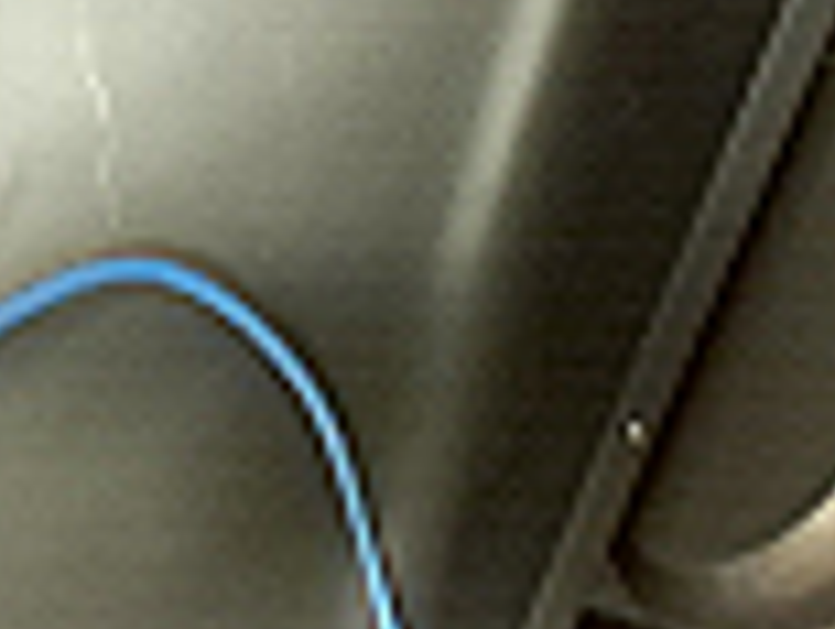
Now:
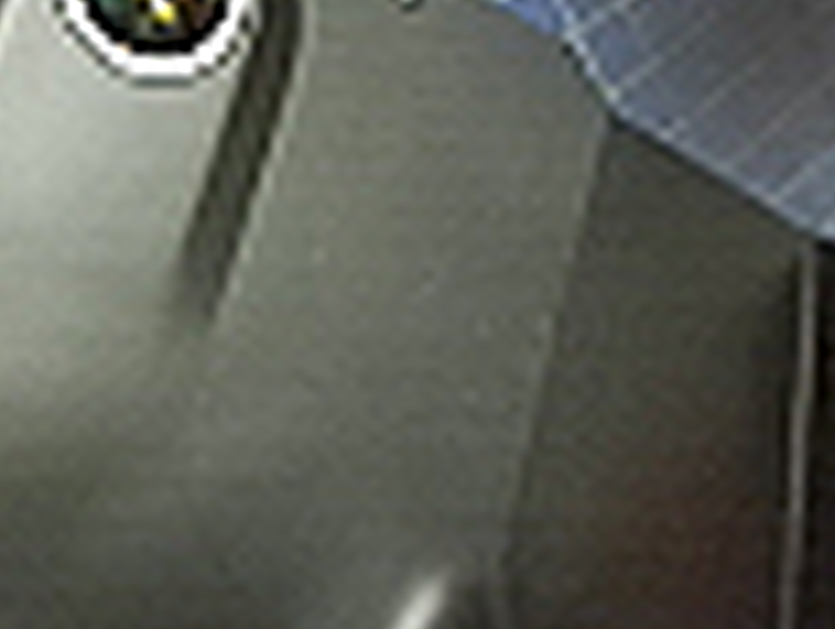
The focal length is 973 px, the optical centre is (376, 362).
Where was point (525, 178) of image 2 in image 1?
out of view
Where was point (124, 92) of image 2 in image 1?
out of view
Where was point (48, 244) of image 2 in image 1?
out of view
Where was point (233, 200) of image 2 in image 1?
out of view
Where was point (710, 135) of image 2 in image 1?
out of view
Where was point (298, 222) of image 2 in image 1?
out of view
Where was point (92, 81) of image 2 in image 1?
out of view
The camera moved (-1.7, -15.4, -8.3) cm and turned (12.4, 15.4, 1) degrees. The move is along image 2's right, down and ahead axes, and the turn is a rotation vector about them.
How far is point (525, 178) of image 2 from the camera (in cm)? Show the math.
Same point in image 1: out of view, so can't triangulate
Depth by eye ≈ 34.4 cm
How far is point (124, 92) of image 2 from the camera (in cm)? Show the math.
Same point in image 1: out of view, so can't triangulate
Depth by eye ≈ 26.9 cm
